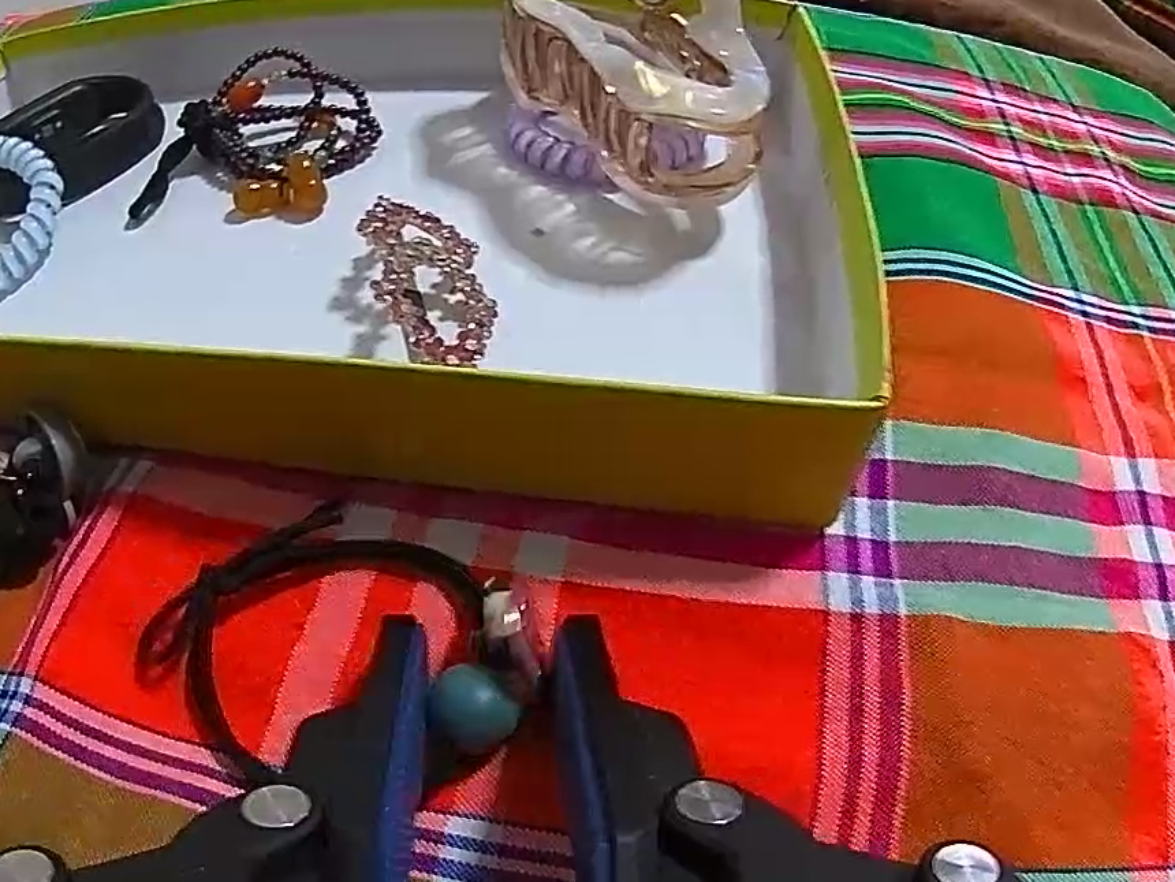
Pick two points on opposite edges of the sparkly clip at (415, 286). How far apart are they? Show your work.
Physical size ≈ 2.3 cm
Endpoints: (373, 301), (475, 267)
Size in the image = sqrt((475 - 373)^2 + (301 - 267)^2) = 108 px
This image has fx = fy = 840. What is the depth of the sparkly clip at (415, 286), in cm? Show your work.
Distance from the camera = focal length * physical size / size in the image = 840 * 2.3 / 108 = 17.9 cm
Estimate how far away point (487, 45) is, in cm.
23.0
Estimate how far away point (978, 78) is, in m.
0.231
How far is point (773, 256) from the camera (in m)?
0.179
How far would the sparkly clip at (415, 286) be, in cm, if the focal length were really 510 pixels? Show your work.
Distance from the camera = focal length * physical size / size in the image = 510 * 2.3 / 108 = 10.9 cm
